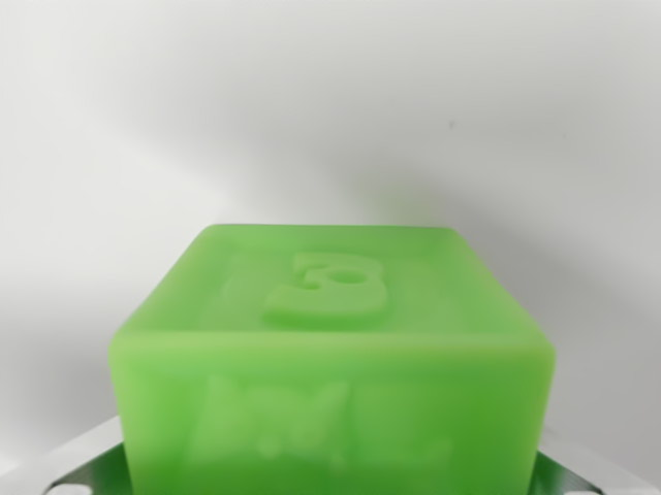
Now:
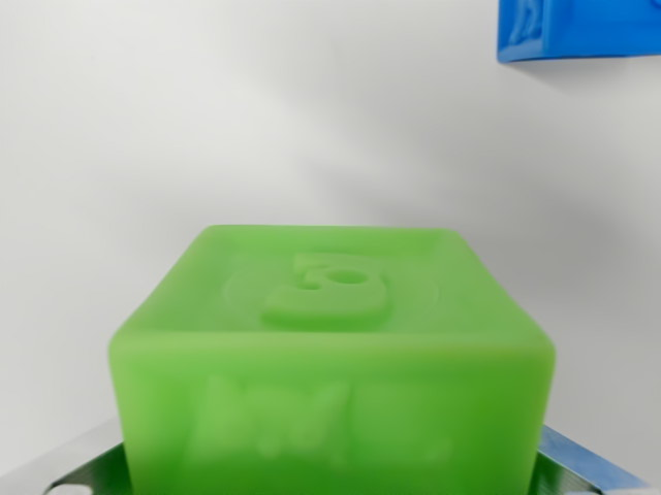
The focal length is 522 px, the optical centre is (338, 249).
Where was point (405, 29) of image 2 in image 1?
out of view
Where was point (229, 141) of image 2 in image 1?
out of view
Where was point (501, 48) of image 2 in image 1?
out of view
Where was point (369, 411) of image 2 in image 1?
moved
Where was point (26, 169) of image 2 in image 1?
out of view
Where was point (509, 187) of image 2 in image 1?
out of view
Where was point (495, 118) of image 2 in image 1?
out of view
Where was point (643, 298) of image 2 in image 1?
out of view
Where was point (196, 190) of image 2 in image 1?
out of view
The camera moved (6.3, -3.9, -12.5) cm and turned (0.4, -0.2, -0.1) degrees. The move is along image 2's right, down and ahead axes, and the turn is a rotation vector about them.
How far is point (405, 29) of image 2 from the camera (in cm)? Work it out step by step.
In image 1: out of view, so can't triangulate
Estimated depth ≈ 20.2 cm
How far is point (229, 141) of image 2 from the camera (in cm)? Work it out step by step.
In image 1: out of view, so can't triangulate
Estimated depth ≈ 21.3 cm
